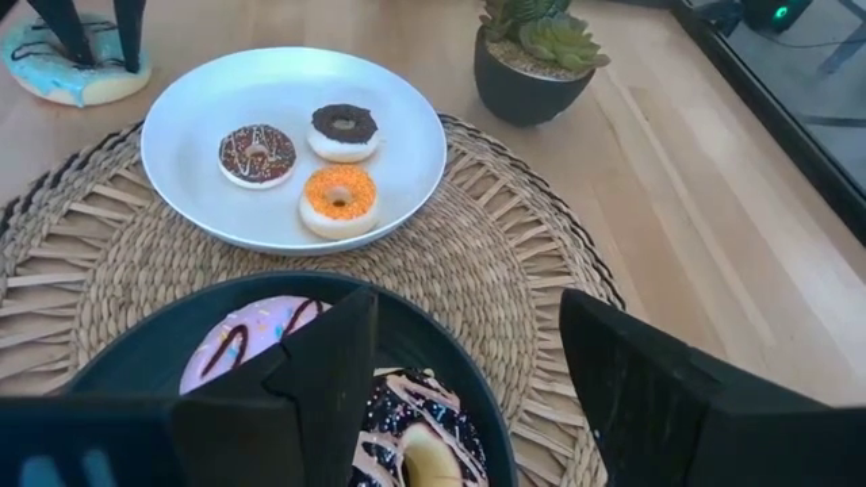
### In the camera's frame, what displacement brings the orange donut at pixel (340, 198) to where the white plate at pixel (191, 177) is? Give left/right, up/down and forward/back.
(A) left: 93 millimeters, up: 13 millimeters, back: 1 millimeter
(B) right: 93 millimeters, up: 13 millimeters, back: 1 millimeter
A

### Moving left or right — which one takes the gripper away from the dark drizzled?
(A) right
(B) left
A

### Which side should the gripper move toward to decrease its distance from the chocolate-topped?
(A) left
(B) right
A

### in the photo, does the dark drizzled have to go down or up to get to the orange donut?
(A) down
(B) up
B

### Depth check: is the white plate at pixel (191, 177) closer to or farther from the camera than the dark drizzled is? Choose closer or farther.
(A) closer
(B) farther
B

### In image coordinates, must the chocolate-topped move up or down to reach the dark drizzled?
(A) up
(B) down
B

